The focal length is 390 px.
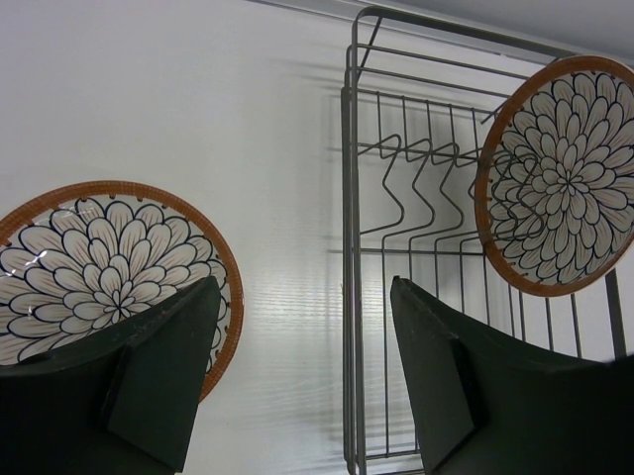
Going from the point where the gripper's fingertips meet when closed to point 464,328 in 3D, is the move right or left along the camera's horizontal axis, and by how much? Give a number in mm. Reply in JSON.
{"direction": "right", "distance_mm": 41}

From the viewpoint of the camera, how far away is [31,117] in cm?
33.3

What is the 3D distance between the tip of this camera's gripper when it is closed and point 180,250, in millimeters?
226

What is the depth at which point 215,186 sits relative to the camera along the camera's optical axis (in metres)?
0.37

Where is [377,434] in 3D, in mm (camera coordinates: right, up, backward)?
(56, -191, -374)

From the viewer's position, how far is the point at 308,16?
43.1cm

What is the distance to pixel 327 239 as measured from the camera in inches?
15.45

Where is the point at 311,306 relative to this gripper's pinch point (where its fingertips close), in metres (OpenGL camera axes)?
(-0.002, -0.048, -0.227)

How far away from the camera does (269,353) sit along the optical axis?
0.36 metres

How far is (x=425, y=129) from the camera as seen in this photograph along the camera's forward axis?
450 mm

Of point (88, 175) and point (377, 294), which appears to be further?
point (377, 294)

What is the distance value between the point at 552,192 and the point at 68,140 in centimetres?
43.6

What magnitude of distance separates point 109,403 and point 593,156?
397mm

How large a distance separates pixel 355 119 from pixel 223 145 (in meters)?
0.13

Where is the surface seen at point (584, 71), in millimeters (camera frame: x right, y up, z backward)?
(225, 141, -327)

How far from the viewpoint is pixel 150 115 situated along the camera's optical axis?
0.36m

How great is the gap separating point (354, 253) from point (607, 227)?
21.8 centimetres

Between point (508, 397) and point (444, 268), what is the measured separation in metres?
0.38

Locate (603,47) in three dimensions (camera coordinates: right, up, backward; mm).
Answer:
(432, 290, -587)

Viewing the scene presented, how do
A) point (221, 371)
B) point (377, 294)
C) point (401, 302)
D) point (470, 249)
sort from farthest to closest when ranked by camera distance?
point (470, 249) > point (377, 294) > point (221, 371) > point (401, 302)

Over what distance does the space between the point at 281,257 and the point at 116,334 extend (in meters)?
0.29

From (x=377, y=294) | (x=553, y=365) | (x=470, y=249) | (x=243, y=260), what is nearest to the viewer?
(x=553, y=365)

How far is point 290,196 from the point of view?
1.276 ft

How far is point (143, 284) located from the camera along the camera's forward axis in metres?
0.34

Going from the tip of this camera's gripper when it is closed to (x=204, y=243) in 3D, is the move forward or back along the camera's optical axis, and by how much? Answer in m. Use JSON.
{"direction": "forward", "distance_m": 0.190}

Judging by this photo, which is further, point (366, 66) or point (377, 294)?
point (366, 66)
